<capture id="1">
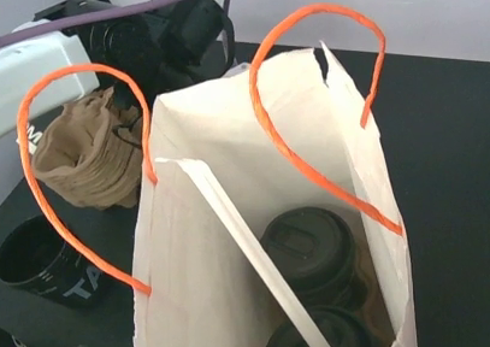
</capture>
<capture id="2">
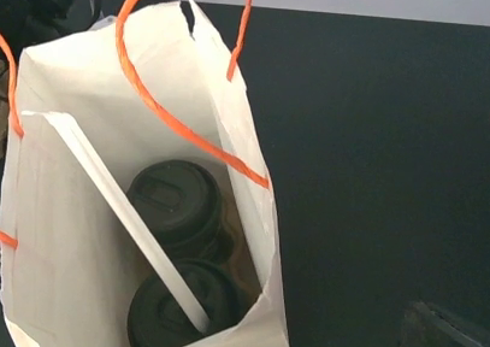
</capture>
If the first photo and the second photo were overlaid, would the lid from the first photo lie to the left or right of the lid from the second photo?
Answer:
right
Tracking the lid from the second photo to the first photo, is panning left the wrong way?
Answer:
yes
